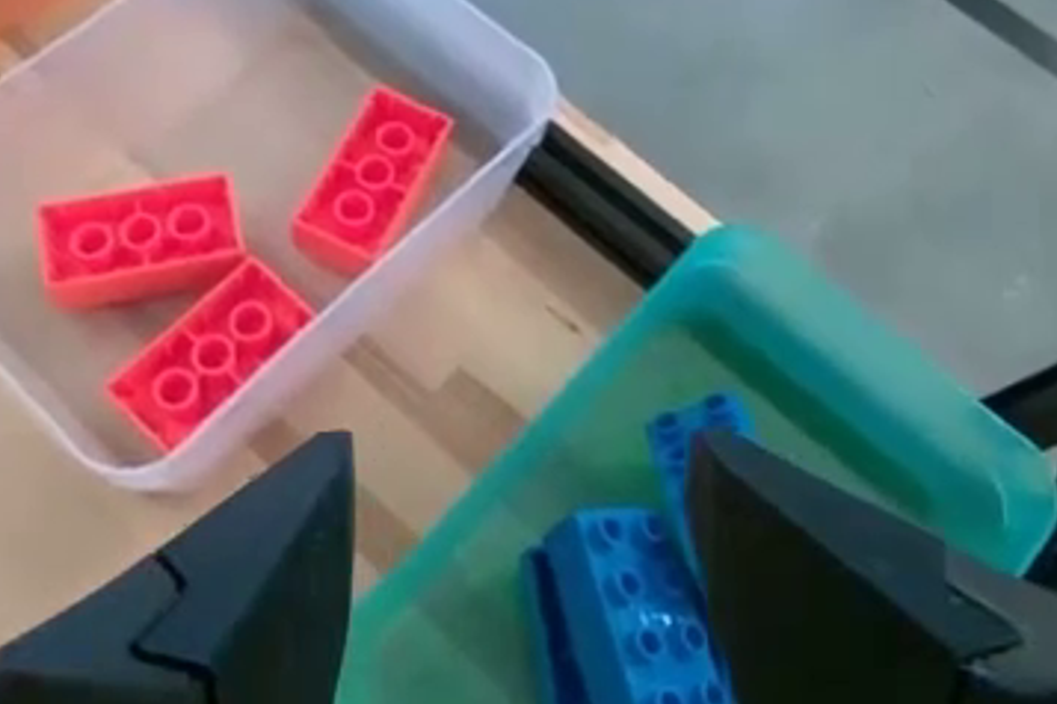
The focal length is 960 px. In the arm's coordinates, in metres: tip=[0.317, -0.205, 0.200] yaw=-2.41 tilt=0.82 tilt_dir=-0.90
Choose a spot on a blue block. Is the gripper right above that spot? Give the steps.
Blue block: pixel (655, 687)
Spot straight below the gripper: (427, 661)
Gap right in the image ≈ 0.058 m
Gap up in the image ≈ -0.010 m
Image right, in the arm's axes = (cos(yaw), sin(yaw)) = (cos(-2.41), sin(-2.41)) = (-0.744, -0.668)
Image up, in the arm's axes = (-sin(yaw), cos(yaw)) = (0.668, -0.744)
Move = gap right × image right + gap up × image up = 0.058 × (-0.744, -0.668) + (-0.010) × (0.668, -0.744) = (-0.050, -0.031) m
New position = tip + move = (0.317, -0.205) + (-0.050, -0.031) = (0.267, -0.236) m
Length of the move = √((-0.050)² + (-0.031)²) = 0.059 m
Lined up (within 0.02 m)? 0.059 ≥ 0.02, so no
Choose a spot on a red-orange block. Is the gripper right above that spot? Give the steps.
Red-orange block: pixel (241, 320)
Spot straight below the gripper: (427, 661)
Gap right in the image ≈ -0.064 m
Gap up in the image ≈ 0.102 m
Image right, in the arm's axes = (cos(yaw), sin(yaw)) = (cos(-2.41), sin(-2.41)) = (-0.744, -0.668)
Image up, in the arm's axes = (-sin(yaw), cos(yaw)) = (0.668, -0.744)
Move = gap right × image right + gap up × image up = -0.064 × (-0.744, -0.668) + 0.102 × (0.668, -0.744) = (0.116, -0.033) m
New position = tip + move = (0.317, -0.205) + (0.116, -0.033) = (0.433, -0.238) m
Length of the move = √(0.116² + (-0.033)²) = 0.121 m
Lined up (within 0.02 m)? 0.121 ≥ 0.02, so no
